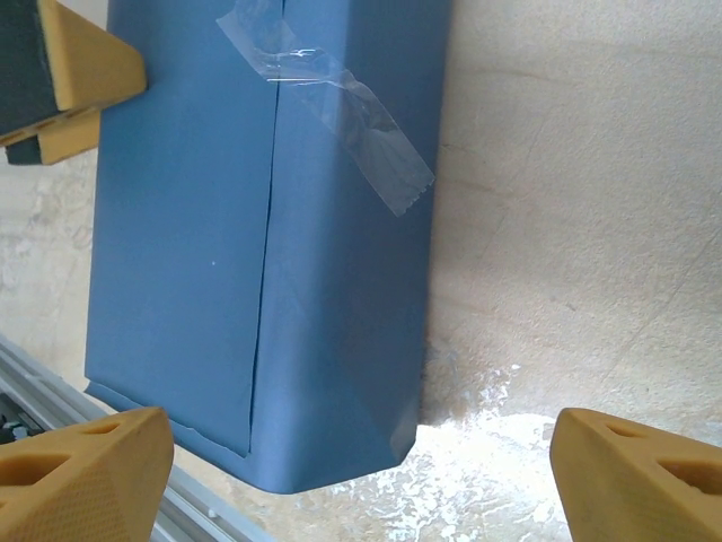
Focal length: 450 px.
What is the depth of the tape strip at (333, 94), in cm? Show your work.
Real size ~ 1.6 cm
Opposite edges: (314, 113), (353, 75)
Apparent size = sqrt((353 - 314)**2 + (113 - 75)**2) = 54 px
Depth = focal length * real size / apparent size = 450 * 1.6 / 54 = 13.3 cm
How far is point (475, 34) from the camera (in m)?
0.18
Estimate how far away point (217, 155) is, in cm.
15.3
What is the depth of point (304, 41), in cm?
13.2
